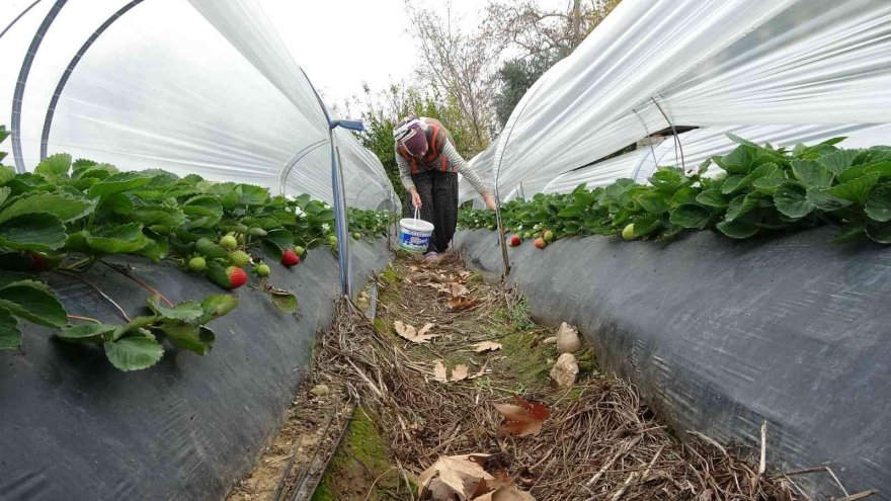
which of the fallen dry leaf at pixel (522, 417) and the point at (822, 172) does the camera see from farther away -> fallen dry leaf at pixel (522, 417)
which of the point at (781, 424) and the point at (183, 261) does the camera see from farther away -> point at (183, 261)
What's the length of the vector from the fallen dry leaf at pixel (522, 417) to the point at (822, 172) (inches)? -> 29.9
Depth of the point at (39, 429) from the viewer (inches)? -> 28.6
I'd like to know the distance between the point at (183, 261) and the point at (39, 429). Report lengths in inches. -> 20.9
